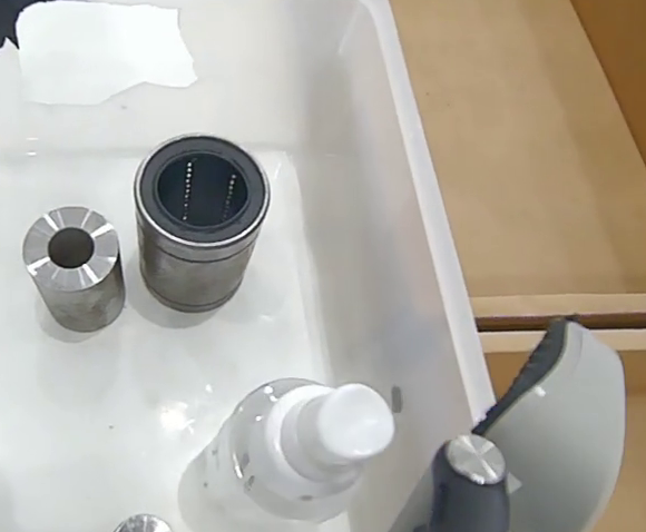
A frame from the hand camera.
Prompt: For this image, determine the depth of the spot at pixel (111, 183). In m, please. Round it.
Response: 0.27

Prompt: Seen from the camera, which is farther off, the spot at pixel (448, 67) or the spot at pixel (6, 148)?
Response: spot at pixel (448, 67)

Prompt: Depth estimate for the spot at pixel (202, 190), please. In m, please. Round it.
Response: 0.23

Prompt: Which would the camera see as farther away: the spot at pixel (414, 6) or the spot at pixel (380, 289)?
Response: spot at pixel (414, 6)

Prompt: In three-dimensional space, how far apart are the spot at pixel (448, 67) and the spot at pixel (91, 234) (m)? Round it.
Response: 0.26

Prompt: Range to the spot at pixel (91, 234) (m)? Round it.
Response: 0.20

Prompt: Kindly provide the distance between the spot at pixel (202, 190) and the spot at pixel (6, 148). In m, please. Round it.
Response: 0.12

